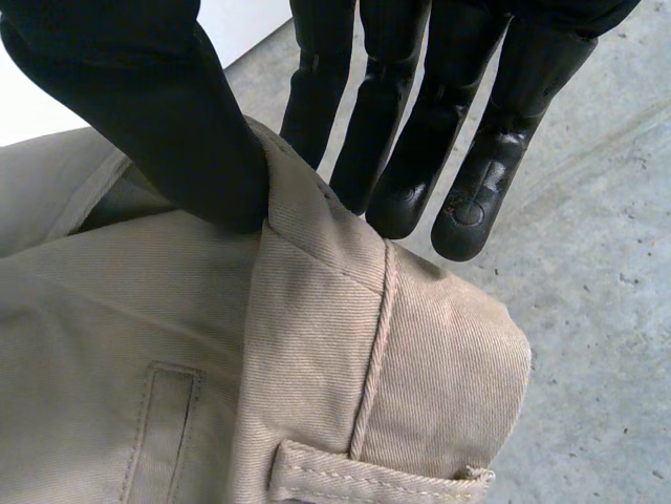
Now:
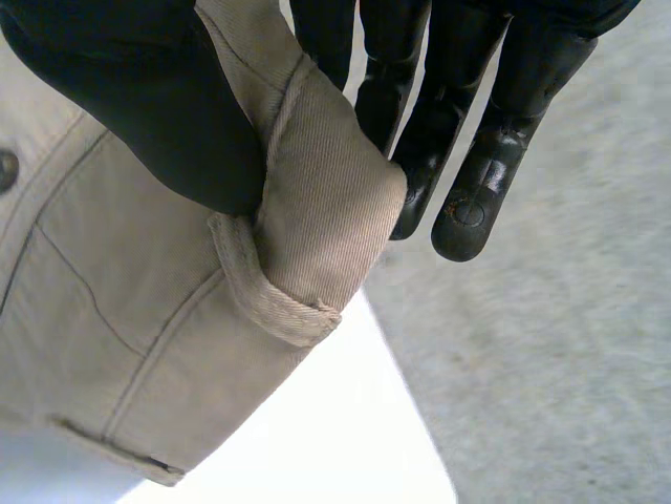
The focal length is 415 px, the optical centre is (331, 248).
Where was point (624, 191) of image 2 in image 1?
[577, 390]
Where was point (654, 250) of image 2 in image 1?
[618, 453]
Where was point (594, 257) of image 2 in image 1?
[562, 461]
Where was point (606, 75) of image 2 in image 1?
[540, 279]
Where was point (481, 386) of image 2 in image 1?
out of view
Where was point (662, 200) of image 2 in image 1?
[613, 400]
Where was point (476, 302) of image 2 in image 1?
out of view
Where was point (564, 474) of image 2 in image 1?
out of view
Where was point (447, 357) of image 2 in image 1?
out of view
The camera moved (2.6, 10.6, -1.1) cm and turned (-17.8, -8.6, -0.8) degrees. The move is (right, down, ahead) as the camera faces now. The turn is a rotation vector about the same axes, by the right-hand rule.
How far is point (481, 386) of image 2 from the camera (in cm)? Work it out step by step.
In image 1: out of view, so can't triangulate
Depth by eye ≈ 66.8 cm
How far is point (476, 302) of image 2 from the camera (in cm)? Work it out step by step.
In image 1: out of view, so can't triangulate
Depth by eye ≈ 66.1 cm
